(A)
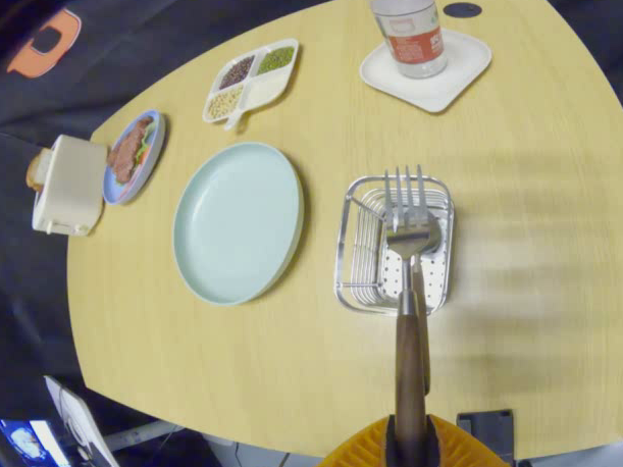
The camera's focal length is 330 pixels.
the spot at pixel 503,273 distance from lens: 25.4 centimetres.
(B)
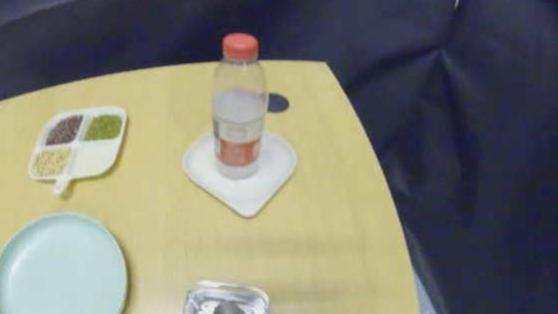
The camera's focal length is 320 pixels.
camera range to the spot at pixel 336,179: 47.4 centimetres.
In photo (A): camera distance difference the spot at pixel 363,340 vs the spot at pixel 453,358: 4.6 centimetres.
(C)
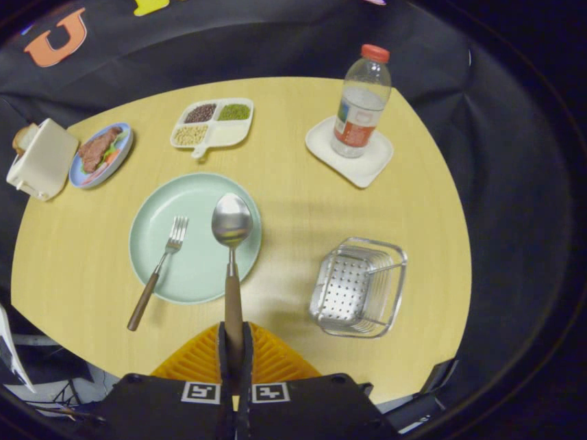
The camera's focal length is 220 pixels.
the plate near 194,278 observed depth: 26.7 centimetres.
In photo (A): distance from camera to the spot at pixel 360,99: 37.1 centimetres.
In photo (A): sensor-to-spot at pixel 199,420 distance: 40.2 centimetres.
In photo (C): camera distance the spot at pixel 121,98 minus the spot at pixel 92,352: 27.3 centimetres.
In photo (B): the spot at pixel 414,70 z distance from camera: 79.9 centimetres.
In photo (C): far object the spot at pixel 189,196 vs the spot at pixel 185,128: The spot at pixel 185,128.
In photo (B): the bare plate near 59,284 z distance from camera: 29.9 centimetres.
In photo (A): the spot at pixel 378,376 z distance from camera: 28.9 centimetres.
